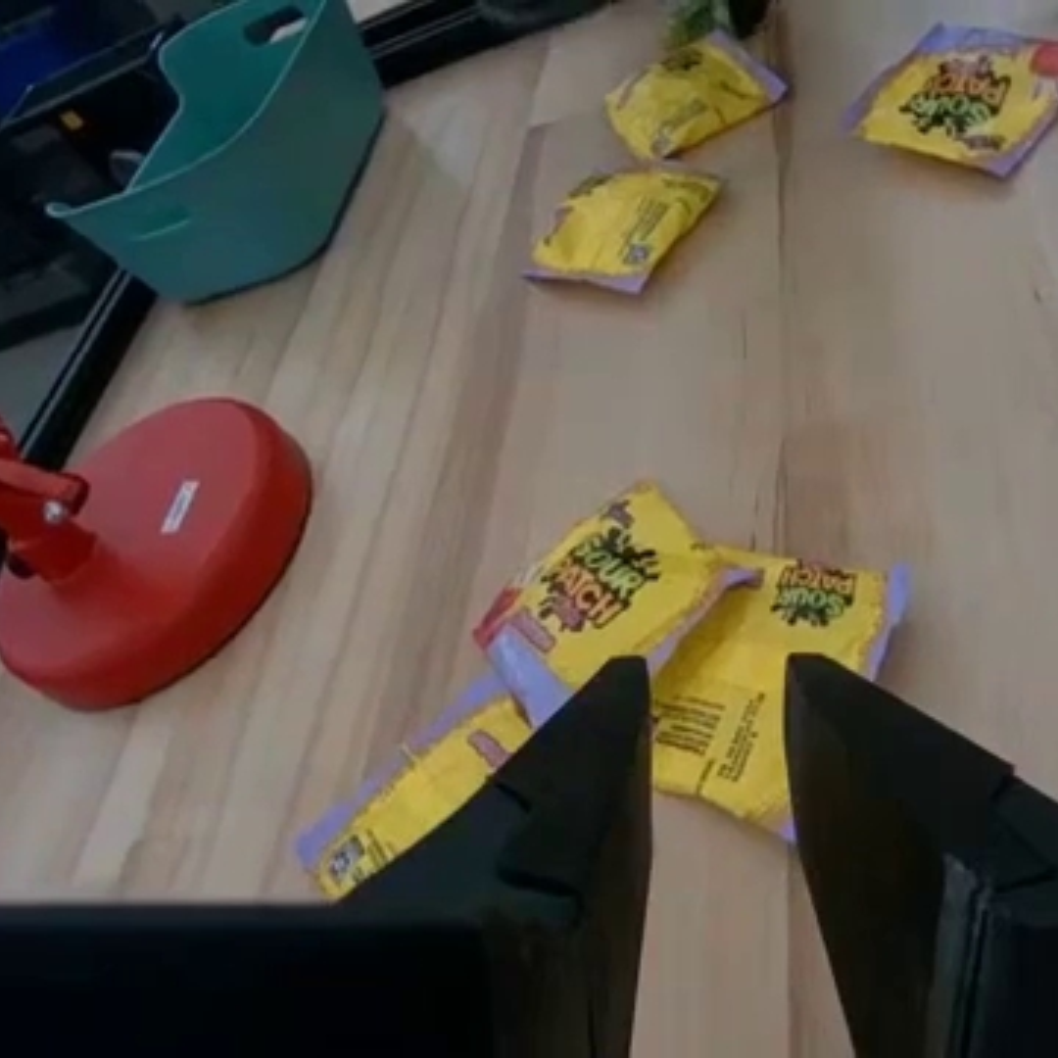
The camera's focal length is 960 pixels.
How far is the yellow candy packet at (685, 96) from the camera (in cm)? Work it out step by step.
Actual span ~ 7.4 cm
Edges: (617, 131), (757, 61)
Apparent span = sqrt((757 - 617)**2 + (131 - 61)**2) = 157 px
Distance = focal length * actual span / apparent span = 960 * 7.4 / 157 = 45.2 cm
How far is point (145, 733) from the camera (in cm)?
35.9
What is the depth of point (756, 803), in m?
0.243
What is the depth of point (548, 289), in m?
0.425
